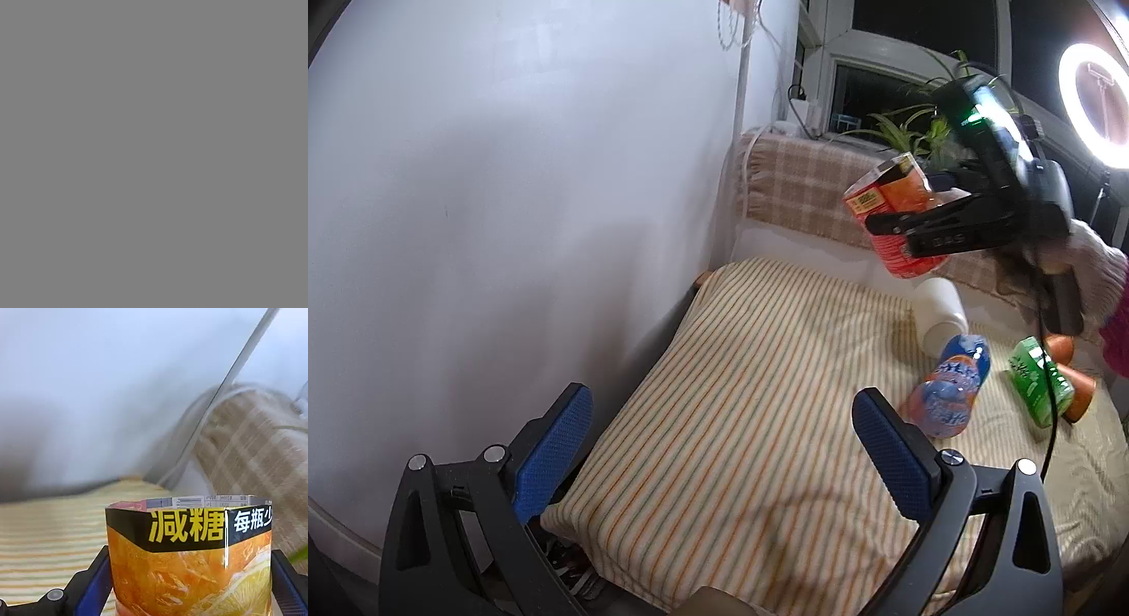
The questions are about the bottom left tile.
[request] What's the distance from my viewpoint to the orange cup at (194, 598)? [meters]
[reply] About 0.064 m.
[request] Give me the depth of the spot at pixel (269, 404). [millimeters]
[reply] About 274 mm.
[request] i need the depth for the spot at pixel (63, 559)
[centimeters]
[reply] About 23.8 cm.
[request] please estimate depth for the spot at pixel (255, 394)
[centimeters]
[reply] About 28.7 cm.
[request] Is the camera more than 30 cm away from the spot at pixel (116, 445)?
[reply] Yep.
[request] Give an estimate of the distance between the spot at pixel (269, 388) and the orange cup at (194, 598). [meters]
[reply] About 0.354 m.
